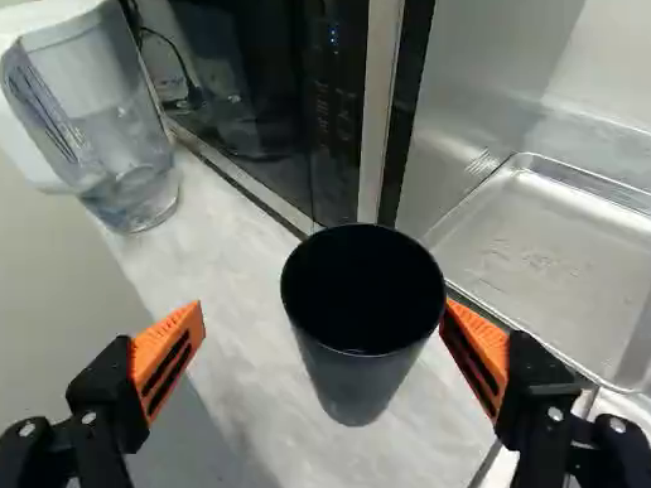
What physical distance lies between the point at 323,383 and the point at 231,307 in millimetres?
190

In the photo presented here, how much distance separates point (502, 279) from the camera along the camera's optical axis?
1.164 ft

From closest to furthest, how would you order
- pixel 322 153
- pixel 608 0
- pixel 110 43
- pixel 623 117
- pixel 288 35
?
pixel 288 35
pixel 322 153
pixel 110 43
pixel 608 0
pixel 623 117

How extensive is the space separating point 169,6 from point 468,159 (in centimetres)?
37.4

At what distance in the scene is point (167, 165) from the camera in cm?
44.1

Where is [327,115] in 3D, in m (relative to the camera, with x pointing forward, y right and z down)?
(0.231, 0.002, -0.099)

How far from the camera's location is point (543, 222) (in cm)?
41.8

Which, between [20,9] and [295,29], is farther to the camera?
[20,9]

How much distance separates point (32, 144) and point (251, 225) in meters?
0.25

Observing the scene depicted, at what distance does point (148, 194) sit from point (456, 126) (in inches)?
15.65

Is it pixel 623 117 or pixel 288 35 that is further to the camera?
pixel 623 117

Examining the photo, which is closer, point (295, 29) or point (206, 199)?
point (295, 29)

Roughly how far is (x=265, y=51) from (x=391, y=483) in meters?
0.36

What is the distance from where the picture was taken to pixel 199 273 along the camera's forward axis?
0.38 meters

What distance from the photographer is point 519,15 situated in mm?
240

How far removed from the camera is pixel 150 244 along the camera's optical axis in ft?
1.38

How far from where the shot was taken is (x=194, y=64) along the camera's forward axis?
35.7 centimetres

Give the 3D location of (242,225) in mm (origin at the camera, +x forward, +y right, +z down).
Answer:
(438, -121, -27)

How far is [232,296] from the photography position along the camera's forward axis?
1.170 feet

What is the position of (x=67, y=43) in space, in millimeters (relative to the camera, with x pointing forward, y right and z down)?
(256, -232, -180)

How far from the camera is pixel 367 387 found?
0.560ft

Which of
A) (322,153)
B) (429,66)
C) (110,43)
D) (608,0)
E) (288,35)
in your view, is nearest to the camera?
(429,66)

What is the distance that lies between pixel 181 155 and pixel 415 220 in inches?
18.51
